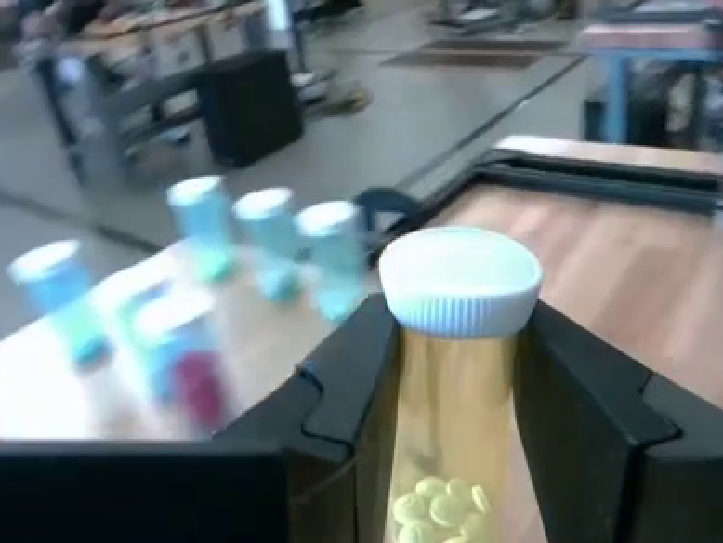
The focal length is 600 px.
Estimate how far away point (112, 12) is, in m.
3.474
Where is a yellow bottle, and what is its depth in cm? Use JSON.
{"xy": [461, 274], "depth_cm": 9.3}
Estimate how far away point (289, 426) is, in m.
0.061
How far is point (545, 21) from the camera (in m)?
5.783
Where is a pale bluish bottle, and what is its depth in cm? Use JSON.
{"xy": [328, 222], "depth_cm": 30.3}
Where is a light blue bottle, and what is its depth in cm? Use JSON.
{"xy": [262, 209], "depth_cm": 33.3}
